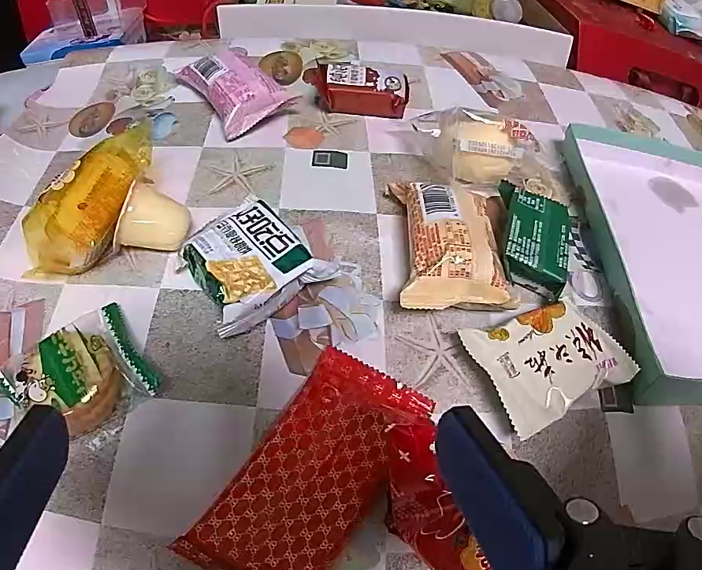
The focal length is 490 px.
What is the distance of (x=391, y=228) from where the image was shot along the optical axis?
0.964ft

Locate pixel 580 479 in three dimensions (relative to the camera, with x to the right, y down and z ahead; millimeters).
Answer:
(116, 92, 204)

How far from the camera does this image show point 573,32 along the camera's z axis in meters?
0.52

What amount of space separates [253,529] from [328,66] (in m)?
0.34

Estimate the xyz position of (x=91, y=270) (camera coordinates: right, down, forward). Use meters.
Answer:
(-0.150, -0.008, 0.253)

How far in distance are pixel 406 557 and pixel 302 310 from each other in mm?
133

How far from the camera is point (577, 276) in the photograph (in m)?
0.28

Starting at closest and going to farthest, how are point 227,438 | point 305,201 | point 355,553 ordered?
point 355,553, point 227,438, point 305,201

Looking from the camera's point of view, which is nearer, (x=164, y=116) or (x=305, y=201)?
(x=305, y=201)

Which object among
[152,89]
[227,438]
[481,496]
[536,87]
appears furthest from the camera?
[536,87]

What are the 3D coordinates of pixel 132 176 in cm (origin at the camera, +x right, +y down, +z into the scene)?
(-12.1, -6.2, 24.7)

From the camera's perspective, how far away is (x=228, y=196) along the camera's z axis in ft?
0.98

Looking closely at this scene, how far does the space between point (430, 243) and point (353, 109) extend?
17.1cm

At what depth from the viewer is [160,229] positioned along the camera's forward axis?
25.0 cm

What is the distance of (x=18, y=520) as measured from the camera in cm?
6.7

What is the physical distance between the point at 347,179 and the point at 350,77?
10.3cm

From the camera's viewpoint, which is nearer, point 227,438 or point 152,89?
point 227,438

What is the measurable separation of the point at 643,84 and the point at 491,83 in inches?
12.37

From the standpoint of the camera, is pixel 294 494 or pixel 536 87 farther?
pixel 536 87

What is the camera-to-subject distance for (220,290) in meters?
0.23

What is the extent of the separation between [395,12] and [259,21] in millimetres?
144

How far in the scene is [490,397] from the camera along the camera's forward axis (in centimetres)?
22.9

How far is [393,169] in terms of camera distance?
1.087 ft
